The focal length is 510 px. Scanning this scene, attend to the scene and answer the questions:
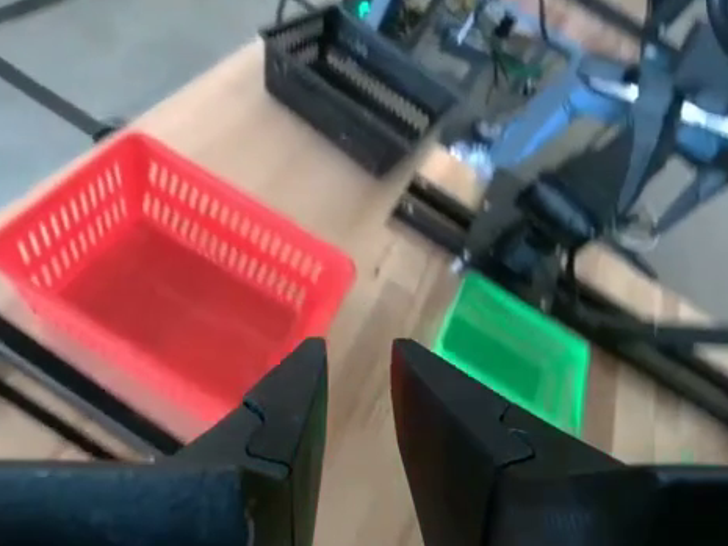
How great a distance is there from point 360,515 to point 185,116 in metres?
0.352

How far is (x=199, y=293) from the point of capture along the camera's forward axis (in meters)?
0.303

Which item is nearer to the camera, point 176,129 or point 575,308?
point 176,129

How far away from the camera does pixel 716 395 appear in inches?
26.22

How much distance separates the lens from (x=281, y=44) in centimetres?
41.7

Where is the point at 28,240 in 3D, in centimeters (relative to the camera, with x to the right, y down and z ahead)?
(-16.5, -1.6, 23.6)

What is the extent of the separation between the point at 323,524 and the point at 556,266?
407mm

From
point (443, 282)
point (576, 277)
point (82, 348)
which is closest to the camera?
point (82, 348)

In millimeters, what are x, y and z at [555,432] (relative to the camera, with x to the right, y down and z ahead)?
(25, 21, 68)

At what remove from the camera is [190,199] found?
29.8 centimetres

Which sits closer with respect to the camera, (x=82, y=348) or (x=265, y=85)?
(x=82, y=348)

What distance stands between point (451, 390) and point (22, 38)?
7.269 ft

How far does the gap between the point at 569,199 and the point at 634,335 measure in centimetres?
21.2

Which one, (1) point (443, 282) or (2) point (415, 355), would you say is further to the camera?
(1) point (443, 282)

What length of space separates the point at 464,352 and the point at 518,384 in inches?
2.69

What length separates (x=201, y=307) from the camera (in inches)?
11.70

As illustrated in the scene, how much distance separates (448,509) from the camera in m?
0.074

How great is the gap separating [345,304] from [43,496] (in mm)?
506

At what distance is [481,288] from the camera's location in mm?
550

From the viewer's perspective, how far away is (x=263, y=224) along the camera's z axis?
29.2 cm

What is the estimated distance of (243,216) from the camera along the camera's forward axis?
0.960 feet

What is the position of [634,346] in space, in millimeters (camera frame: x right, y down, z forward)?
(333, 91, 652)

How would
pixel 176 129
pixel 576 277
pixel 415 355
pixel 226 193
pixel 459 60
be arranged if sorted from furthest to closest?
pixel 459 60
pixel 576 277
pixel 176 129
pixel 226 193
pixel 415 355
